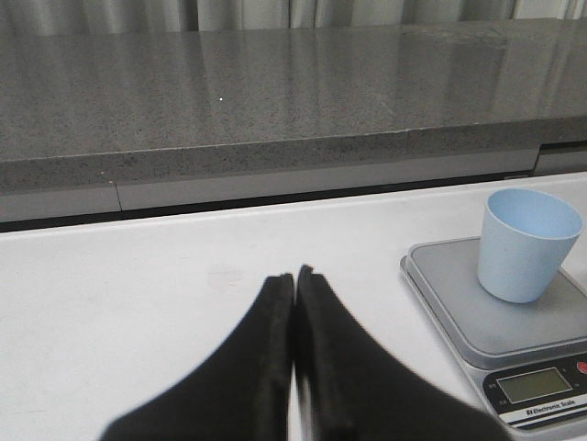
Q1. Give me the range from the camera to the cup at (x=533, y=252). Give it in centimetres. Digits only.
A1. 36.2

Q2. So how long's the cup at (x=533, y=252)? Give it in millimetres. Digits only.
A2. 100

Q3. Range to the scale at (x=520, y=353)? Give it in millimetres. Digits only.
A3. 364

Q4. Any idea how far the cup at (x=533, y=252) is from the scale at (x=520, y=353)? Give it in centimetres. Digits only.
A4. 8.2

